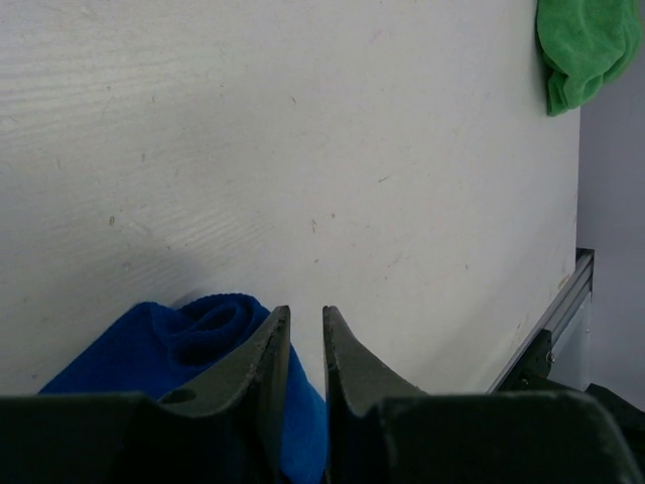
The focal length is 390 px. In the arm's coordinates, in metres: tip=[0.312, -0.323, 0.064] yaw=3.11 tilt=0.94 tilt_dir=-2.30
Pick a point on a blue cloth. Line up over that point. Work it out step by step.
Blue cloth: at (157, 347)
Where the gripper would land: (235, 281)
Gap right in the picture: about -0.041 m
Gap up in the picture: about -0.018 m
Picture right, in the arm's axes = (cos(yaw), sin(yaw)) = (cos(3.11), sin(3.11)) = (-1.000, 0.032)
Picture up, in the arm's axes = (-sin(yaw), cos(yaw)) = (-0.032, -1.000)
Move = gap right * picture right + gap up * picture up = -0.041 * (-1.000, 0.032) + (-0.018) * (-0.032, -1.000) = (0.042, 0.017) m
New position = tip + move = (0.312, -0.323) + (0.042, 0.017) = (0.354, -0.306) m
Length of the move = sqrt(0.042^2 + 0.017^2) = 0.045 m
Already lined up (within 0.02 m)? 0.045 >= 0.02, so no
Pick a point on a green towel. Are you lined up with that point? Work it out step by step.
Green towel: at (590, 37)
Where the gripper would land: (235, 281)
Gap right in the picture: about 0.361 m
Gap up in the picture: about 0.183 m
Picture right, in the arm's axes = (cos(yaw), sin(yaw)) = (cos(3.11), sin(3.11)) = (-1.000, 0.032)
Picture up, in the arm's axes = (-sin(yaw), cos(yaw)) = (-0.032, -1.000)
Move = gap right * picture right + gap up * picture up = 0.361 * (-1.000, 0.032) + 0.183 * (-0.032, -1.000) = (-0.367, -0.171) m
New position = tip + move = (0.312, -0.323) + (-0.367, -0.171) = (-0.055, -0.494) m
Length of the move = sqrt((-0.367)^2 + (-0.171)^2) = 0.405 m
Lined up (within 0.02 m)? 0.405 >= 0.02, so no
